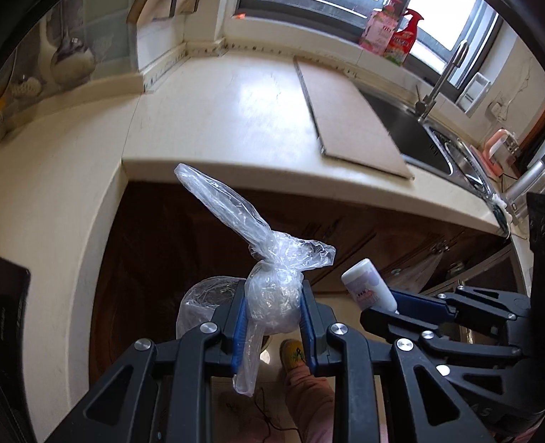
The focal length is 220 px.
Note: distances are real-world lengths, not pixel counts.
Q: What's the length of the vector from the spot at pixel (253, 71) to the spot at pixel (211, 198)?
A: Roughly 43.2 cm
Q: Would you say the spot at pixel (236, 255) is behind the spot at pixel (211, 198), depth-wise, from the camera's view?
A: Yep
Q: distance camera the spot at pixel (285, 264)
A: Roughly 11.8 cm
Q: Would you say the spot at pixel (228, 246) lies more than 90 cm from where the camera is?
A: Nope
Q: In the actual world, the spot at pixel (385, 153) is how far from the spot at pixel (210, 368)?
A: Roughly 36.5 cm
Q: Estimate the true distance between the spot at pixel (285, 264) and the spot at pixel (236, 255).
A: Roughly 38.5 cm
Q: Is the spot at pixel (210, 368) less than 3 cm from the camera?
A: Nope
